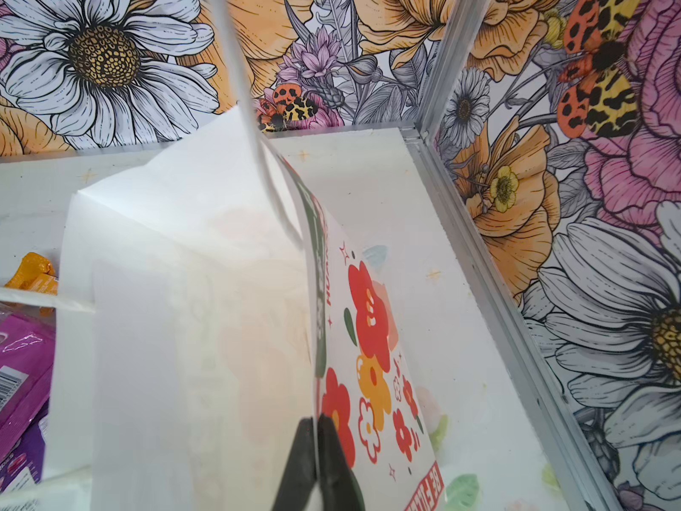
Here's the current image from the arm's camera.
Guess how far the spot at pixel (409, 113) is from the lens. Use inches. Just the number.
25.4
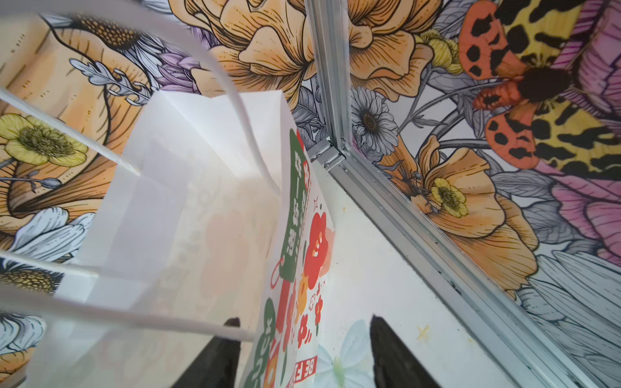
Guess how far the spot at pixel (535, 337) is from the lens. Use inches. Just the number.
11.7
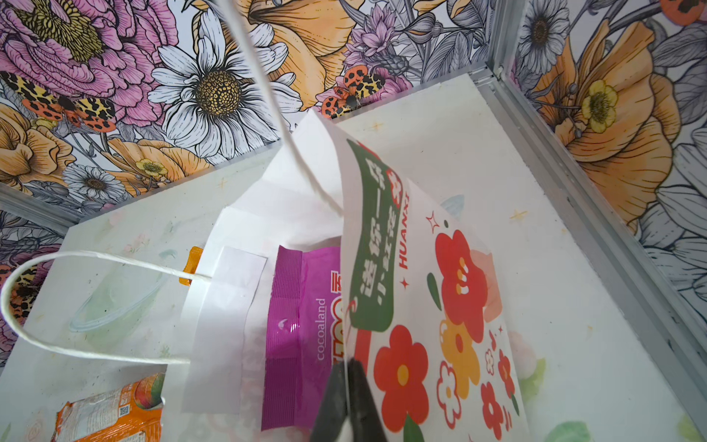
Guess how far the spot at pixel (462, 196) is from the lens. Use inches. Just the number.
15.9
